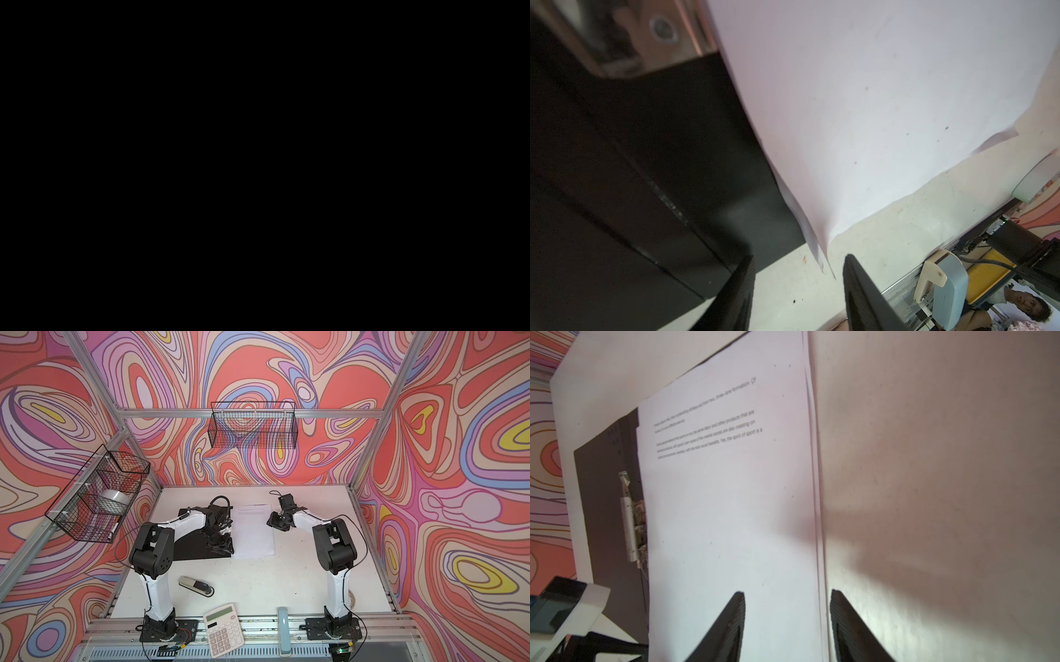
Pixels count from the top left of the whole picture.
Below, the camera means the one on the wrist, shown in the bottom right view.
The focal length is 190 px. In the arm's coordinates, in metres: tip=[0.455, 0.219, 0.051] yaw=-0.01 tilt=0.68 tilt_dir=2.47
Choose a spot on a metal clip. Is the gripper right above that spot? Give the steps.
Metal clip: at (628, 525)
Going straight down, the gripper lands at: (811, 573)
Error right in the image: about -0.222 m
Error up in the image: about 0.009 m
Image right, in the arm's axes = (cos(yaw), sin(yaw)) = (cos(-0.01), sin(-0.01)) = (1.000, -0.010)
Image up, in the arm's axes = (-sin(yaw), cos(yaw)) = (0.010, 1.000)
Move = error right * image right + error up * image up = -0.222 * (1.000, -0.010) + 0.009 * (0.010, 1.000) = (-0.222, 0.011) m
Target = tip + move = (0.455, 0.219) + (-0.222, 0.011) = (0.233, 0.230) m
Length of the move = sqrt((-0.222)^2 + 0.011^2) = 0.222 m
Lined up (within 0.02 m)? 0.222 >= 0.02, so no
